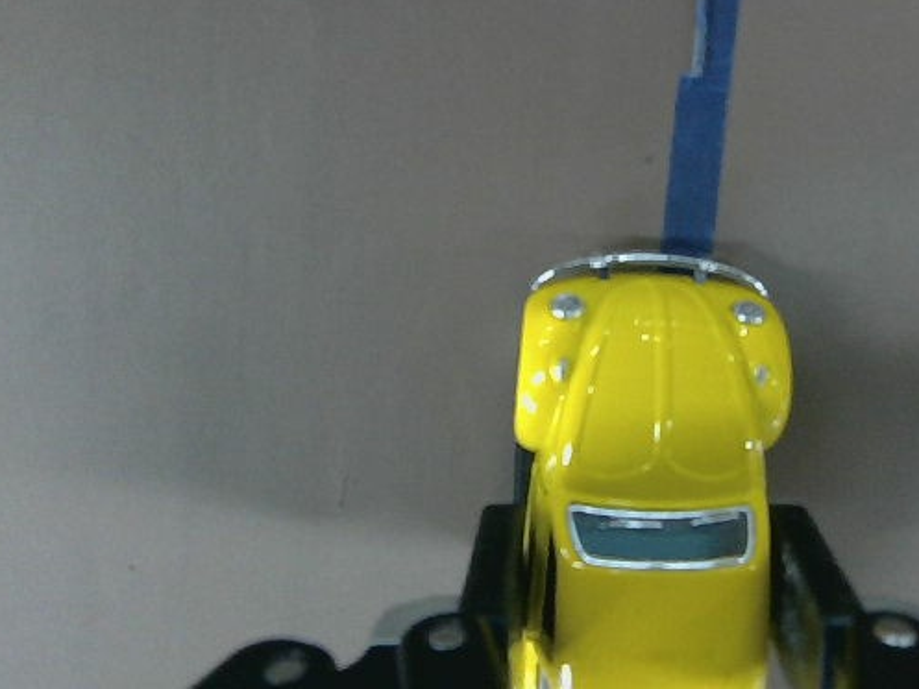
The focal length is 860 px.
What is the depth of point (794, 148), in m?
0.163
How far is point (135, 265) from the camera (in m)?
0.160
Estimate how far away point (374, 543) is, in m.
0.169
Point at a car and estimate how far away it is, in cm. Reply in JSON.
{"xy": [655, 374], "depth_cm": 14.2}
